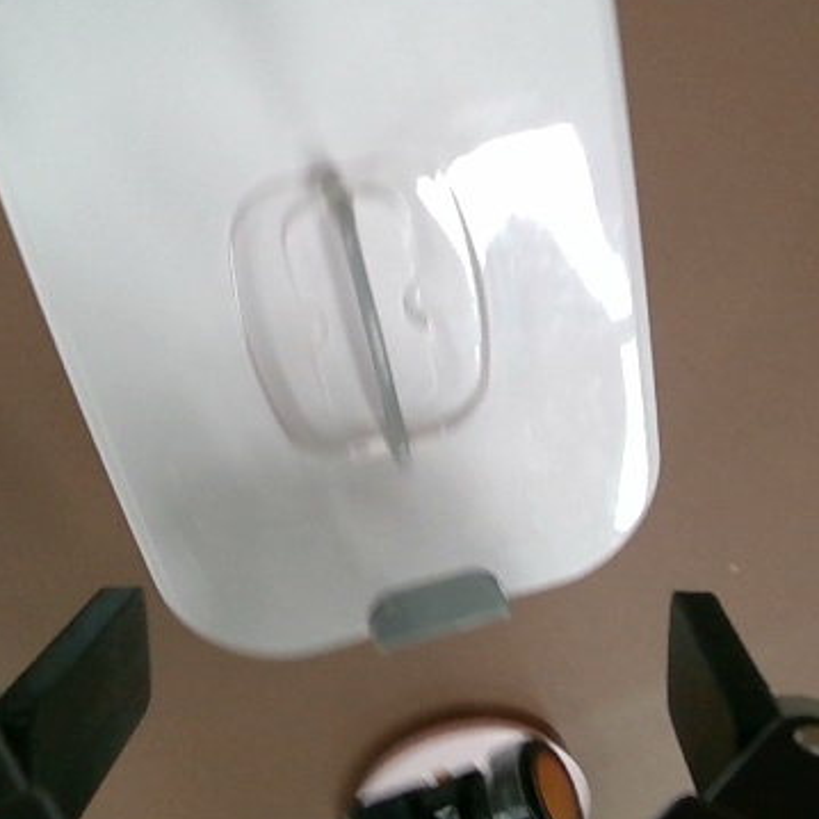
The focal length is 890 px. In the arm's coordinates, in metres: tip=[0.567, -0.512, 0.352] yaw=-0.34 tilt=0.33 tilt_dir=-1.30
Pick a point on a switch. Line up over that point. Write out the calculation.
Switch: pixel (544, 799)
Where the gripper would land: (335, 289)
Offset right in the image ≈ 0.052 m
Offset up in the image ≈ -0.149 m
Image right, in the arm's axes = (cos(yaw), sin(yaw)) = (cos(-0.34), sin(-0.34)) = (0.943, -0.333)
Image up, in the arm's axes = (-sin(yaw), cos(yaw)) = (0.333, 0.943)
Move = offset right * image right + offset up * image up = 0.052 * (0.943, -0.333) + (-0.149) * (0.333, 0.943) = (-0.001, -0.158) m
Target = tip + move = (0.567, -0.512) + (-0.001, -0.158) = (0.566, -0.670) m
Length of the move = sqrt((-0.001)^2 + (-0.158)^2) = 0.158 m
Already lined up (within 0.02 m)? 0.158 >= 0.02, so no
